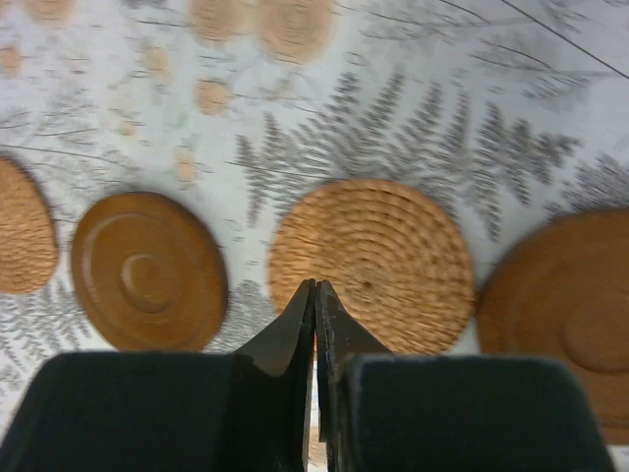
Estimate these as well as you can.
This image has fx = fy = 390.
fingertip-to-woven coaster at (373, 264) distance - 5.2 cm.
